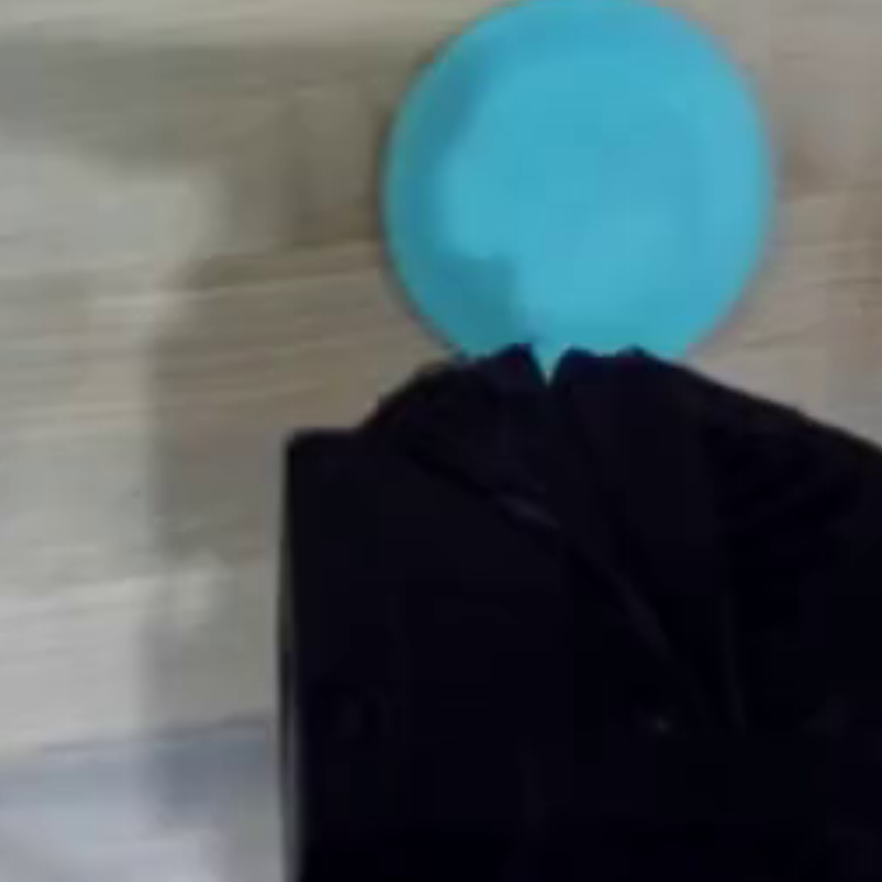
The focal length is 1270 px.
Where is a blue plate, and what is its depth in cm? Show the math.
Pixel: (582, 145)
Edge pixels: (382, 193), (772, 160)
Size in pixels = √((772 - 382)² + (193 - 160)²) = 391 px
True size ≈ 11.7 cm
Distance = focal length × true size / size in pixels = 1270 × 11.7 / 391 = 38.0 cm
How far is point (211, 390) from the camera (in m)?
0.376
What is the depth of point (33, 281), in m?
0.369
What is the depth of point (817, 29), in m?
0.385
